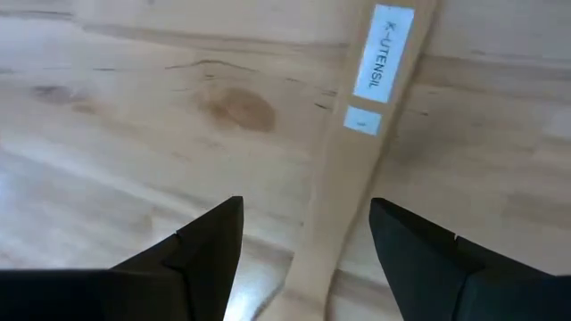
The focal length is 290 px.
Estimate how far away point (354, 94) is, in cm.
11.3
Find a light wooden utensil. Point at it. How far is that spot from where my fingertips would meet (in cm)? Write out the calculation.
Where the fingertips would meet: pixel (314, 213), depth ≈ 11.0 cm
Light wooden utensil: pixel (395, 19), depth ≈ 9.9 cm
Ahead = object depth - fingertip depth = 9.9 - 11.0 = -1.1 cm
Right of the fingertips ≈ 2.7 cm
Down from the fingertips ≈ -6.9 cm
Total distance = √(ahead² + right² + down²) = √((-1.1)² + 2.7² + (-6.9)²) = 7.5 cm
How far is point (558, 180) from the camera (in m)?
0.099
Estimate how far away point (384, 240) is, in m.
0.093
